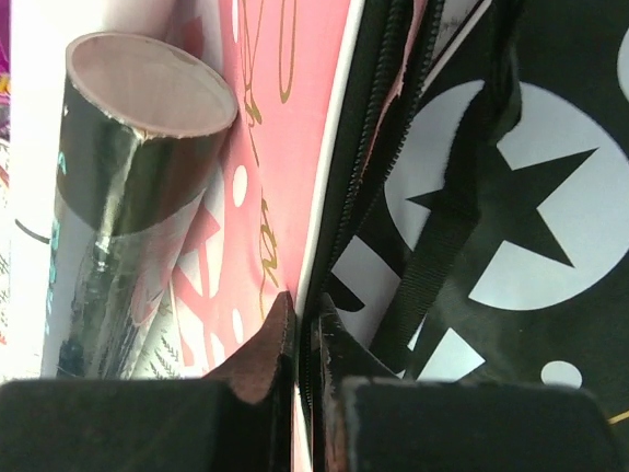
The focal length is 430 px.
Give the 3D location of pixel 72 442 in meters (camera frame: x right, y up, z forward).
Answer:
(-0.017, -0.015, 0.030)

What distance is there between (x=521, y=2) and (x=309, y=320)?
0.146 metres

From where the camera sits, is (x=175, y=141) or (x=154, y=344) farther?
(x=154, y=344)

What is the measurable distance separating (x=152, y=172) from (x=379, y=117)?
4.87 inches

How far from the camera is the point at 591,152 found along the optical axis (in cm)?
16.6

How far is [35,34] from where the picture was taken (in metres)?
0.205

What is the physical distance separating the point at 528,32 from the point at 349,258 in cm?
12.8

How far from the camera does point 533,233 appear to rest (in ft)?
0.602

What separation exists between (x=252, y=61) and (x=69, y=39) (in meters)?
0.093

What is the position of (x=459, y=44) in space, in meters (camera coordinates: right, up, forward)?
(0.060, 0.079, 0.179)

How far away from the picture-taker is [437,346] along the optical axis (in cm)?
21.9

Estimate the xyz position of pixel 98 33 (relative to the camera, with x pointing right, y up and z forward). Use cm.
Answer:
(-9.8, 9.2, 19.3)

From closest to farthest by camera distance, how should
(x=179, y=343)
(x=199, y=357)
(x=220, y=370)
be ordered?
(x=220, y=370), (x=199, y=357), (x=179, y=343)

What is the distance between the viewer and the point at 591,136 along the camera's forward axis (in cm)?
16.5

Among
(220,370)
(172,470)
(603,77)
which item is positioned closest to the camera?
(172,470)

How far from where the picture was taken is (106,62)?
187 millimetres

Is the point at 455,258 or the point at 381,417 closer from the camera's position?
the point at 381,417

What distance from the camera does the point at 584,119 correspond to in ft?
0.541

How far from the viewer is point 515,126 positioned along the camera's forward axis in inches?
6.97

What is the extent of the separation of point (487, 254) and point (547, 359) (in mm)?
55

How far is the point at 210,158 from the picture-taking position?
208 mm

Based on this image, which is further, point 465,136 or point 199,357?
point 199,357

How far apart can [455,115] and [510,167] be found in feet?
0.104
